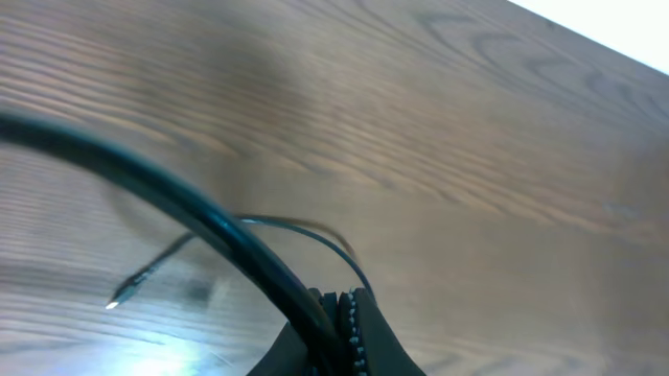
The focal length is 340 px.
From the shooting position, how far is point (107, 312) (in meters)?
0.285

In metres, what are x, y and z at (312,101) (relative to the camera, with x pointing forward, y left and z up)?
(0.390, 0.029, 0.099)

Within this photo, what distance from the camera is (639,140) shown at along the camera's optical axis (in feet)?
1.973

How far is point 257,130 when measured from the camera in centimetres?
36.1

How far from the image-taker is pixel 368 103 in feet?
1.363

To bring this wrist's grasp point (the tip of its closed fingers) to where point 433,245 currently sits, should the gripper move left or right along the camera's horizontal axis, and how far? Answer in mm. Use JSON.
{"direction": "right", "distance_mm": 117}

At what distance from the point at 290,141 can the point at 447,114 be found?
0.223m

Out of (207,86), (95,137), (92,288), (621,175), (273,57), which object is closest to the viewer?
(92,288)

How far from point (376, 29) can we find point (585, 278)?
1.514 ft

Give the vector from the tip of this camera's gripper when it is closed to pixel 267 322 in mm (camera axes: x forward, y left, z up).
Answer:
(233, 67, -96)

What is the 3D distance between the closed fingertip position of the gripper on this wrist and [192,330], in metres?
0.264

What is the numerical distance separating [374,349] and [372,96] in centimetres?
38.5

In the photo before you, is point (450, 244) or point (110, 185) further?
point (450, 244)

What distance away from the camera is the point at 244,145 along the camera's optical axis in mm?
353

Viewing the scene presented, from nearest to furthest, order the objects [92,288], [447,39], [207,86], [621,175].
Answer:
[92,288], [207,86], [447,39], [621,175]

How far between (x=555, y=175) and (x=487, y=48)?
0.715 ft

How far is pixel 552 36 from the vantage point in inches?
22.49

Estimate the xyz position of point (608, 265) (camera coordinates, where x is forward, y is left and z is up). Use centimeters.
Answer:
(51.1, -41.4, -11.8)

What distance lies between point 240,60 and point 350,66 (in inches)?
5.17

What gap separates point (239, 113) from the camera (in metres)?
0.358

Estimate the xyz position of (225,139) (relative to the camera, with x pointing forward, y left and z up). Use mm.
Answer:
(347, 114, 50)

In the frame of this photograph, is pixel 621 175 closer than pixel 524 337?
No

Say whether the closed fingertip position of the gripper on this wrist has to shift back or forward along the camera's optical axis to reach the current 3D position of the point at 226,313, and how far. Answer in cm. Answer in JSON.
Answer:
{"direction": "forward", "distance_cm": 22.2}

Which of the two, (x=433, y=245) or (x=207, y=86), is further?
(x=433, y=245)

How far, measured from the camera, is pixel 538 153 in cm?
50.4

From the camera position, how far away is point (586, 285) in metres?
0.486

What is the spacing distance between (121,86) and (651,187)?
80.7 centimetres
